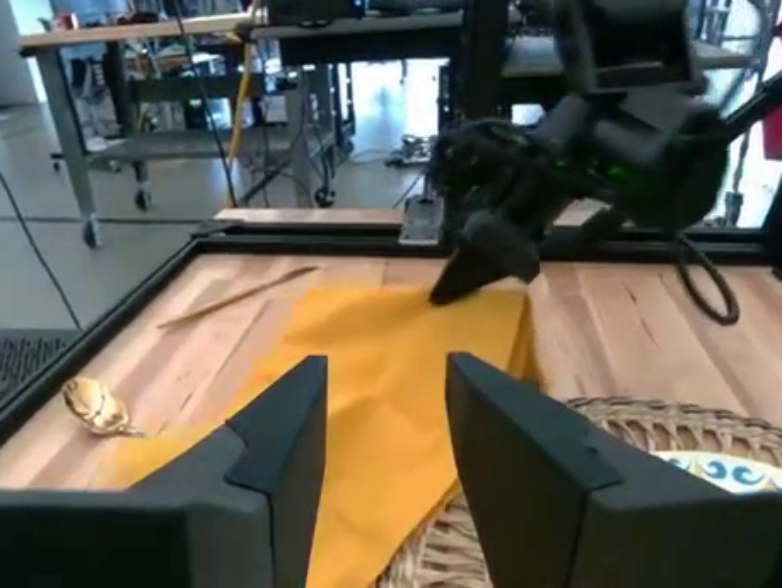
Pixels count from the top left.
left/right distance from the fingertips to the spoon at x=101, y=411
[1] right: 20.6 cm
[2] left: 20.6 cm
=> [2]
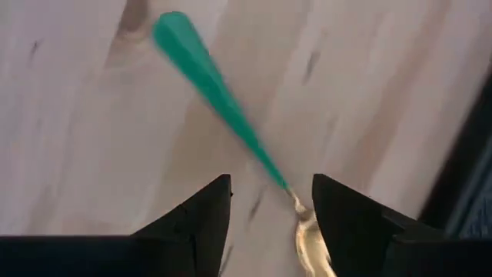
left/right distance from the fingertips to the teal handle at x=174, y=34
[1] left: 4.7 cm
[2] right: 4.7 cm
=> [1]
